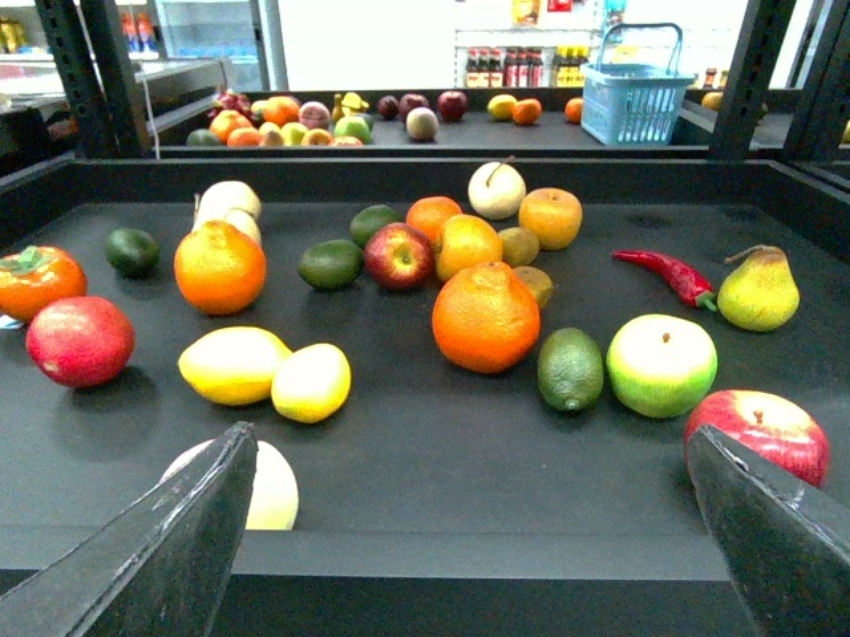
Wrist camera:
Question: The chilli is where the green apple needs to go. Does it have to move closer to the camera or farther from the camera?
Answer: Farther.

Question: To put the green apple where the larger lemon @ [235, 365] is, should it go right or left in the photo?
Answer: Left.

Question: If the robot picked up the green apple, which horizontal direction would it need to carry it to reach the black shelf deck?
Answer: Left.

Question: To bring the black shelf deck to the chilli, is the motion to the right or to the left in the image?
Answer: Right.

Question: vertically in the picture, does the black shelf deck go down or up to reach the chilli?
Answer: Up.

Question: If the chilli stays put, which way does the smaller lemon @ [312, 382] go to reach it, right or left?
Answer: Right.

